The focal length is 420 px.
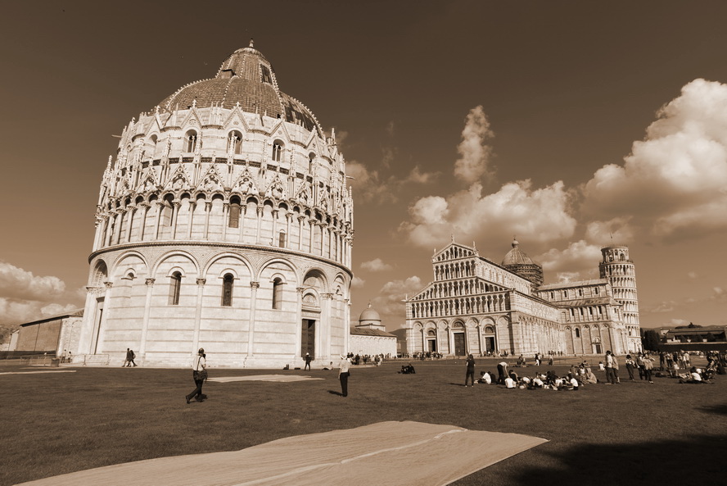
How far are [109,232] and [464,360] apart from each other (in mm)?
47855

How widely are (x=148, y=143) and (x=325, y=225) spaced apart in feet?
55.3

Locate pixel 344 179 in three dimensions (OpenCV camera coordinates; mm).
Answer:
(-2006, -6571, 44281)

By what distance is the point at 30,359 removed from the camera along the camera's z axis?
1753 inches

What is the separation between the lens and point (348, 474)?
6301mm

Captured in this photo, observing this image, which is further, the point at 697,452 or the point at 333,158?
the point at 333,158

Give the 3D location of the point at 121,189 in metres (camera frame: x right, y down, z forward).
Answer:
(-20.43, -4.49, 35.88)

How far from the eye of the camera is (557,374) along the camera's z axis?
95.8 ft

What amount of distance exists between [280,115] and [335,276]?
15864mm

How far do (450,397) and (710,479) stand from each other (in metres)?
9.85

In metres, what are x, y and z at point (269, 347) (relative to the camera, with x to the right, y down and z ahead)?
(-7.18, 8.03, 32.53)

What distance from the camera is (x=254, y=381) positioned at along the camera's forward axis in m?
20.5

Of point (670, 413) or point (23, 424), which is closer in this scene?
point (23, 424)

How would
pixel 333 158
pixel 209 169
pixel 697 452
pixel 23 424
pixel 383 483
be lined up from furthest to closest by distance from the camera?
pixel 333 158 → pixel 209 169 → pixel 23 424 → pixel 697 452 → pixel 383 483

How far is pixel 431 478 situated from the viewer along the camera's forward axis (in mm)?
6250

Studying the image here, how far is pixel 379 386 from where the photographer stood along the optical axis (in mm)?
20109

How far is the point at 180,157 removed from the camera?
35062mm

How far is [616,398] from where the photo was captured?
15.8 m

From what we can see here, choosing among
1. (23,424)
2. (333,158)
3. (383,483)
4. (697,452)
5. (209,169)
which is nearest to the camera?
(383,483)

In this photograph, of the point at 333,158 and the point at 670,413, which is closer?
the point at 670,413

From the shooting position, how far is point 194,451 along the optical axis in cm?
790

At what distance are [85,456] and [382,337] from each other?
73346 mm

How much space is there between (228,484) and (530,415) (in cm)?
921
